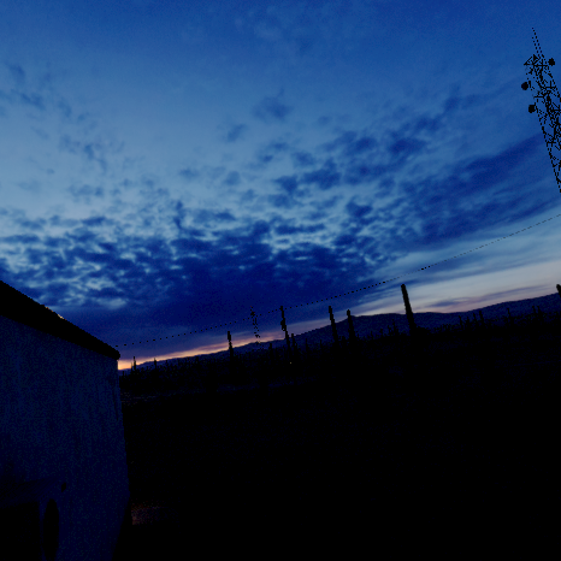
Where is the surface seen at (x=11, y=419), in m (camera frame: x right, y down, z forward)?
(-2.42, 1.24, 3.13)

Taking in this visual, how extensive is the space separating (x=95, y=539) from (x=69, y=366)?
293 centimetres

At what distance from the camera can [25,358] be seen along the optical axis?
12.0ft

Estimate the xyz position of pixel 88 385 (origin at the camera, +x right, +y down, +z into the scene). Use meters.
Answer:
(-3.60, 1.95, 6.64)

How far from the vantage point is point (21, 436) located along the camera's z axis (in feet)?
10.8

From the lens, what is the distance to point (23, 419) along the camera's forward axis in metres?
3.40

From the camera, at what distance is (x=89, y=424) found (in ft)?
20.8

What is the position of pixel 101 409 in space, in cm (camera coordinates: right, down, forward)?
(-389, 277, 771)

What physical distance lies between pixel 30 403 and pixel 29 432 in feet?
0.94

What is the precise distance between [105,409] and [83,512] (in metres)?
3.18

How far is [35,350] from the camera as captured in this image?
398 centimetres

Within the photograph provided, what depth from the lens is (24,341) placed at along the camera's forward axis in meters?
3.69

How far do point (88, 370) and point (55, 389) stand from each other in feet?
7.77

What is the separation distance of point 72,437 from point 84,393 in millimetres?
1258

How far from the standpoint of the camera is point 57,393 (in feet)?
15.2

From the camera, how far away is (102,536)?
6344 millimetres

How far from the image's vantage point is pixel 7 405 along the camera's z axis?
3.09 metres
